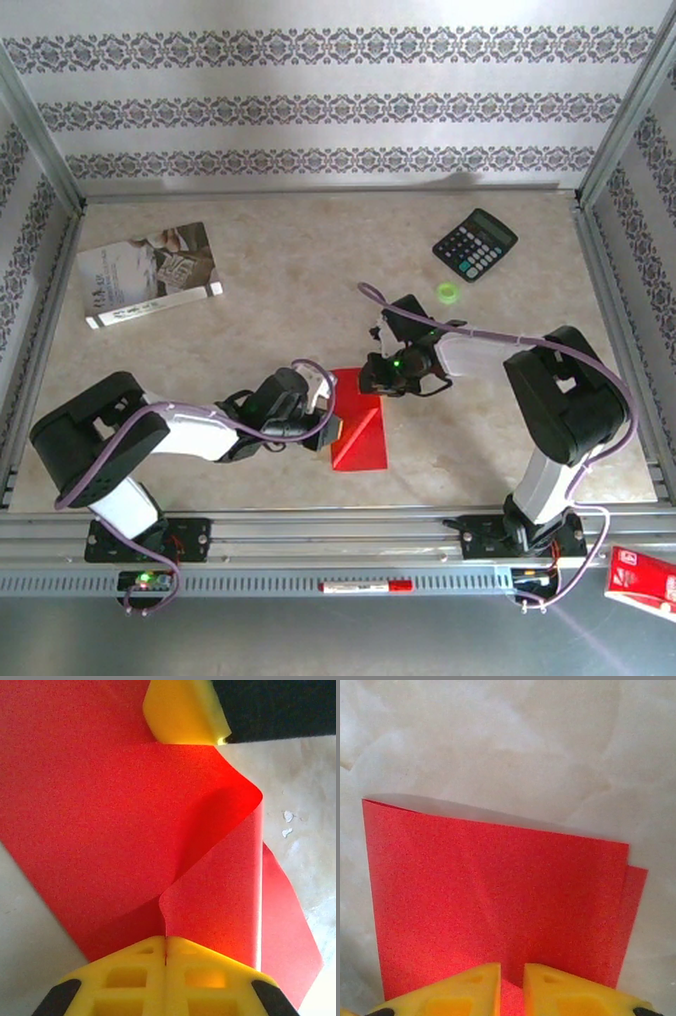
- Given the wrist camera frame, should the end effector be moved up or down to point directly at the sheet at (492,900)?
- up
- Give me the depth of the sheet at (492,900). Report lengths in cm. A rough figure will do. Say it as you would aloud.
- nine centimetres
